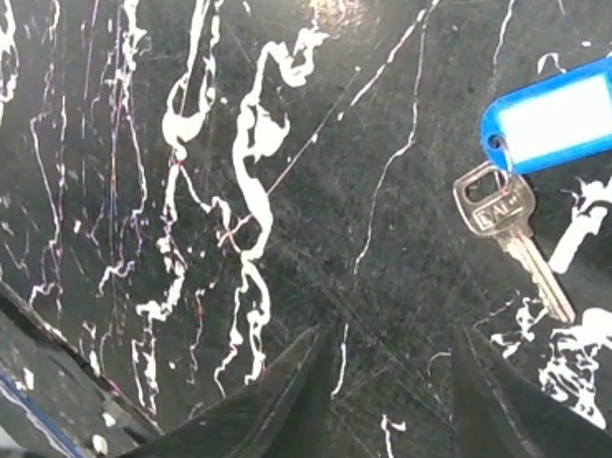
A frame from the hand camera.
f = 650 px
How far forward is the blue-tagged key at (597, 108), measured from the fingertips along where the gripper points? That'd be 5.2 centimetres.
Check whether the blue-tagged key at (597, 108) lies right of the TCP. yes
